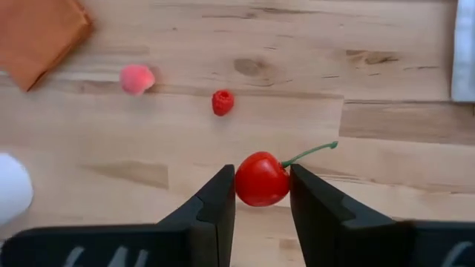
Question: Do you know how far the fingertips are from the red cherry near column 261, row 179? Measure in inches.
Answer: I'd put it at 0.7 in.

